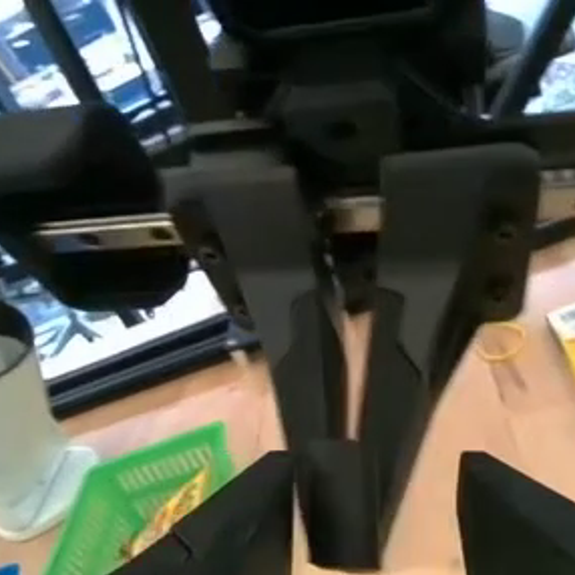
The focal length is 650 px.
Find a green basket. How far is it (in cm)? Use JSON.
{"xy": [131, 483], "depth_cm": 47.4}
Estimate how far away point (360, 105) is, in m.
0.133
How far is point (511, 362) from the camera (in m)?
0.468
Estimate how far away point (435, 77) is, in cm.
13.9
